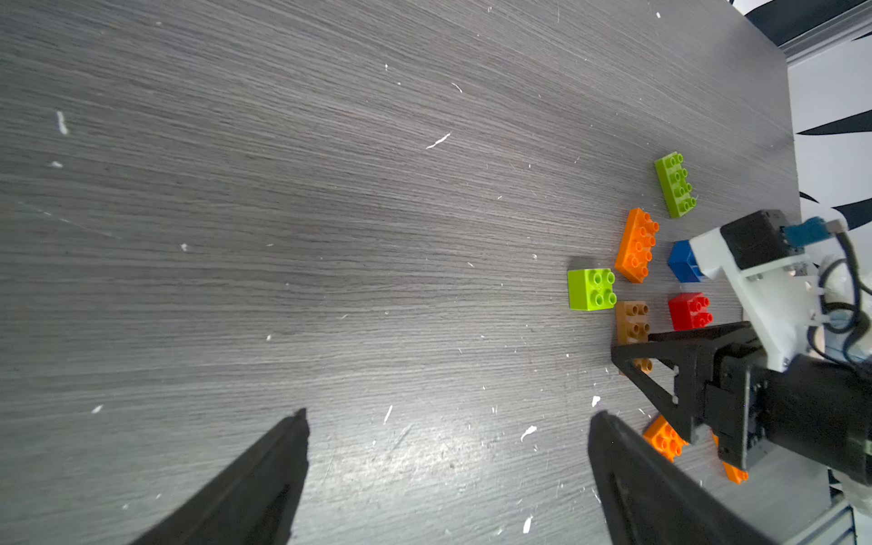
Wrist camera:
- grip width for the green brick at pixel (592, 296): 3.7 centimeters
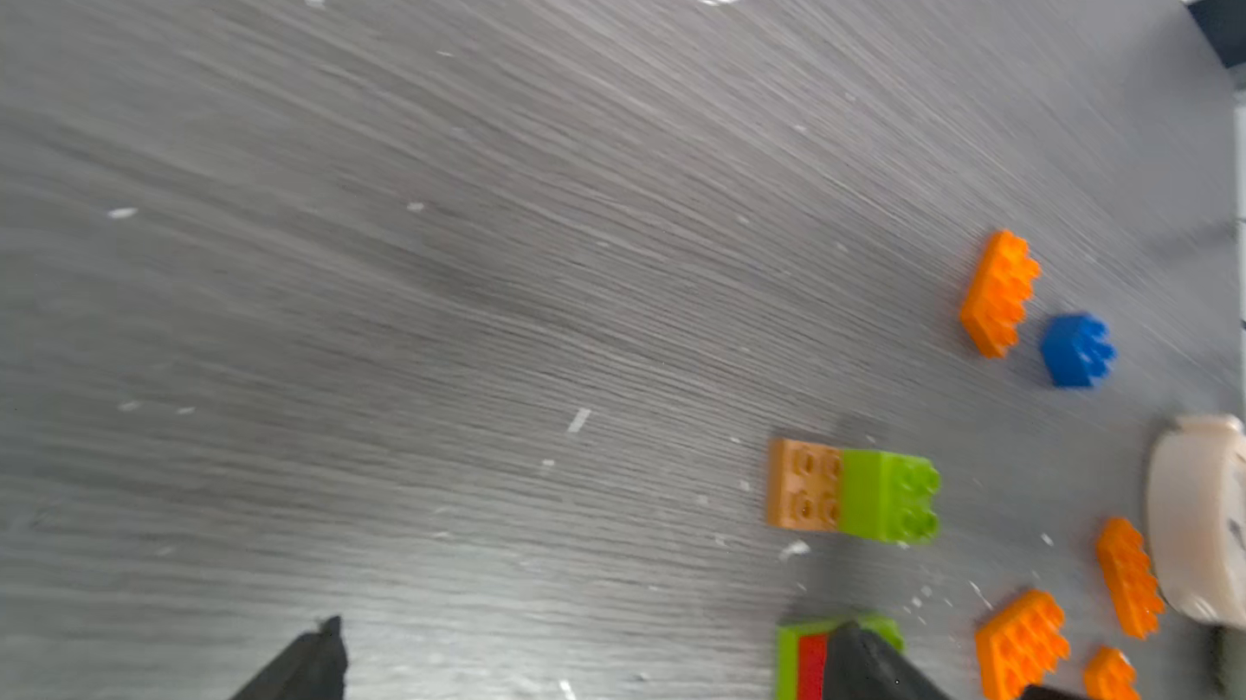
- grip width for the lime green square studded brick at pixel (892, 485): 3.5 centimeters
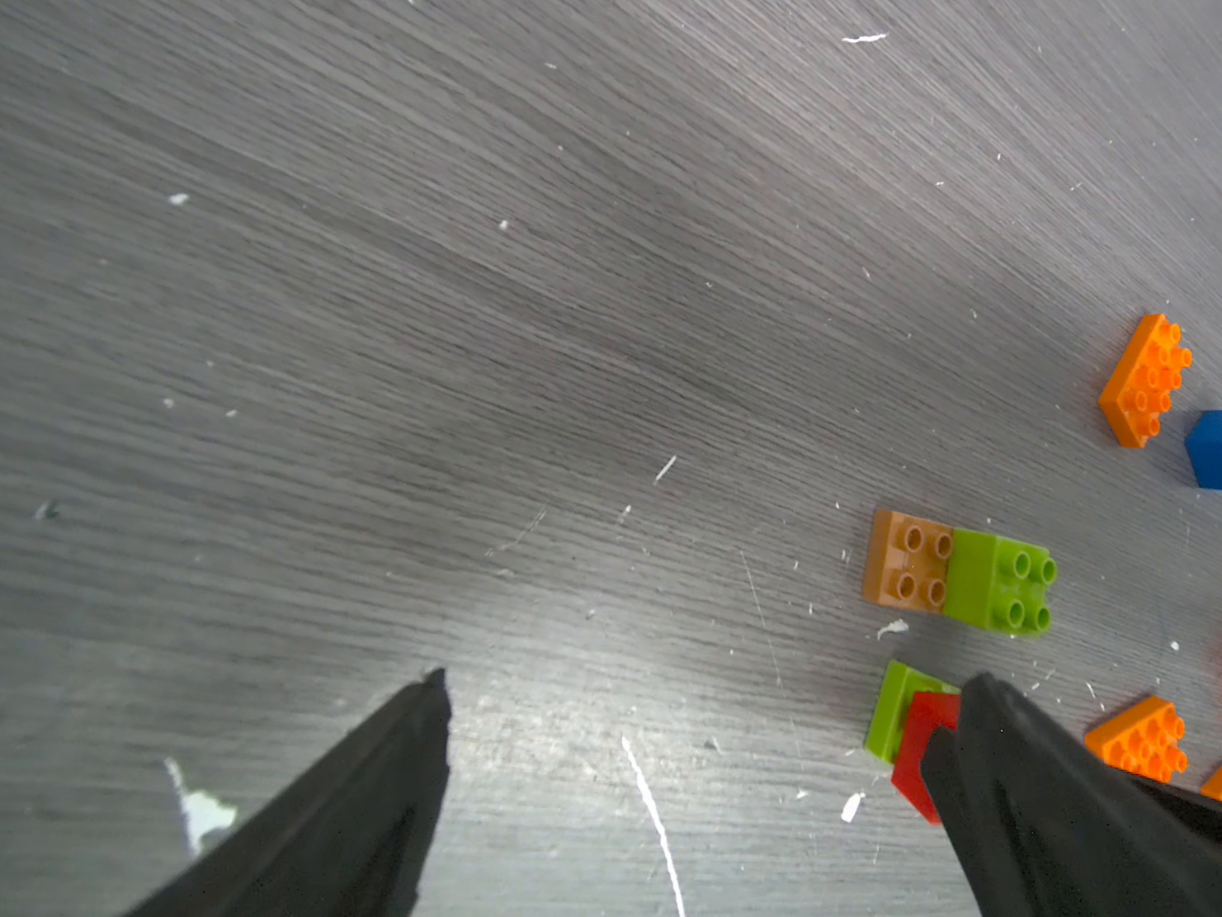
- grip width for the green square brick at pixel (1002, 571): 3.6 centimeters
